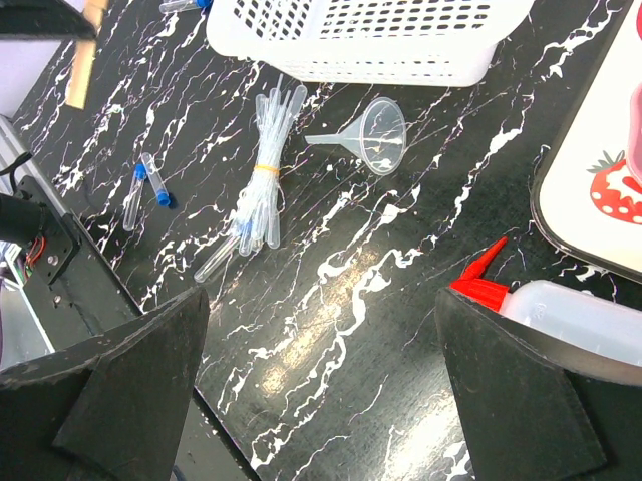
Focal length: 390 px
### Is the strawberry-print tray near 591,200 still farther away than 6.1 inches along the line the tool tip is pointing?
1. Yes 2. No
2. No

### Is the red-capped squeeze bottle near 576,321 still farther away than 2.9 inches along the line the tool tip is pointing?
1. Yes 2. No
2. No

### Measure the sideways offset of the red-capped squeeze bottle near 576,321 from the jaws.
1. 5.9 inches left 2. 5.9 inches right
2. 5.9 inches right

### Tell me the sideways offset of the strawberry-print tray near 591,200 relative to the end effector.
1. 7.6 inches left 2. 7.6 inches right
2. 7.6 inches right

